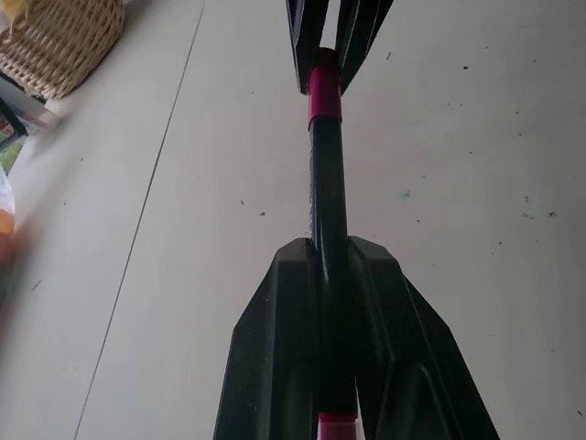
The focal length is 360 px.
Q1. How far away does the spot at pixel (x=189, y=47) sit from the point where this was shot? Reply in plain English.
A1. Looking through the camera, the spot at pixel (x=189, y=47) is about 32.8 cm away.

Q2. does the spot at pixel (x=571, y=205) sit closer to the lens than the spot at pixel (x=95, y=148) does
True or false?
A2. true

Q3. Would the spot at pixel (x=523, y=298) be more than 23 cm from the camera in this shot? True or false?
A3. false

Q4. What's the depth of the spot at pixel (x=54, y=424) in this frame? Reply in plain English.
A4. The depth of the spot at pixel (x=54, y=424) is 20.1 cm.

Q5. Could you check if the spot at pixel (x=149, y=313) is closer to the camera than 33 cm? True or false?
A5. true

Q6. Say the depth of the spot at pixel (x=182, y=151). Reply in plain English.
A6. In camera coordinates, the spot at pixel (x=182, y=151) has a depth of 25.4 cm.

